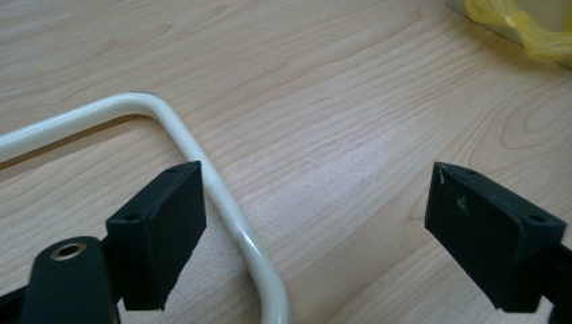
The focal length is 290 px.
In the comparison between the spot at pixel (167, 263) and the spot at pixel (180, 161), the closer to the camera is the spot at pixel (167, 263).
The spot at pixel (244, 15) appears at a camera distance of 9.4 inches.
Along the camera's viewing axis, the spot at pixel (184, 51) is 8.3 inches out.
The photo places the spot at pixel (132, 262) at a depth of 2.6 inches.
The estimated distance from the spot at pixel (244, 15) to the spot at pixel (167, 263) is 8.7 inches.
